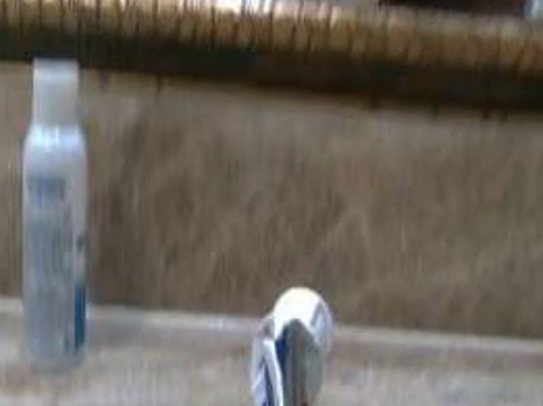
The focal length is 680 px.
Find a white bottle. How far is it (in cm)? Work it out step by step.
Pixel: (55, 217)
Endpoints: (21, 214), (86, 214)
Size in pixels = 86 − 21 = 65 px
True size ≈ 3.8 cm
Depth = focal length × true size ÷ size in pixels = 680 × 3.8 ÷ 65 = 39.8 cm
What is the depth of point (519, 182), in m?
0.499
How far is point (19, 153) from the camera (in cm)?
48.6
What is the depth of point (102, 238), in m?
0.498
